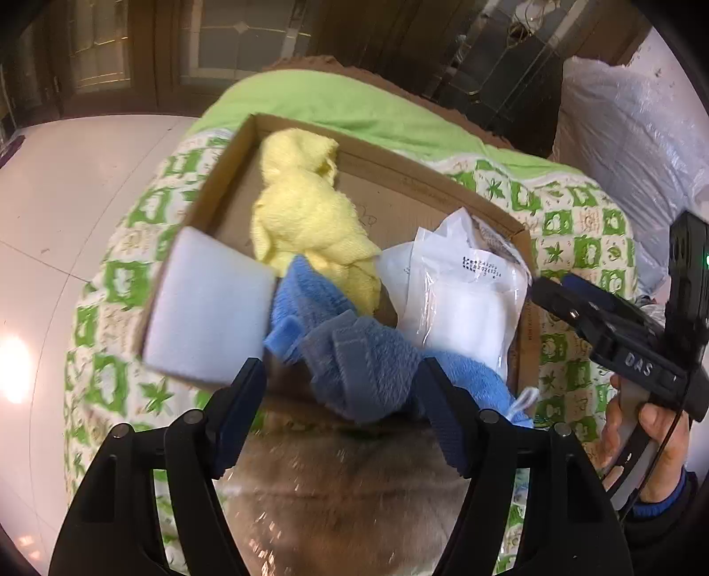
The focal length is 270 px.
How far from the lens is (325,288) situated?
0.509 ft

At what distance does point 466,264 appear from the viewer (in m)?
0.207

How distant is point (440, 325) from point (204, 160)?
0.242 metres

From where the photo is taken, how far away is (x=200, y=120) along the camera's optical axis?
0.810 feet

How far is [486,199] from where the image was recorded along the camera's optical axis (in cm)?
22.9

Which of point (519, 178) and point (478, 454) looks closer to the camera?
point (478, 454)

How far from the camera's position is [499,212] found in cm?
23.7

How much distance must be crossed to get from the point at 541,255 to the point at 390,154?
0.205 metres

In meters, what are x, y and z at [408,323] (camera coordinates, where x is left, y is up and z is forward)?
(-0.045, -0.021, 0.187)

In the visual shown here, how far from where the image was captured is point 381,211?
22.8cm

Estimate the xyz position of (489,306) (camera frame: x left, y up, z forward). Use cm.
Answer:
(-11.8, -1.1, 19.9)

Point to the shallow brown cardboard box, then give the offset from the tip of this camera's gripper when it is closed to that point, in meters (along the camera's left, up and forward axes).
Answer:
(399,177), offset (-0.051, 0.137, 0.097)

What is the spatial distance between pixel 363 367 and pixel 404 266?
8.9 cm

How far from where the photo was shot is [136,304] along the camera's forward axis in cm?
15.0

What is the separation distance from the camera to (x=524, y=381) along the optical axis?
0.664ft

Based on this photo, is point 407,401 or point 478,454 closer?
point 478,454

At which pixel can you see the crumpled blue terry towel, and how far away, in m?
(355, 355), 0.130 m

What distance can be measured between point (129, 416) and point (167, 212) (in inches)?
5.88

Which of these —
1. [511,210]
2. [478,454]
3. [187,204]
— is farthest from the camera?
[511,210]
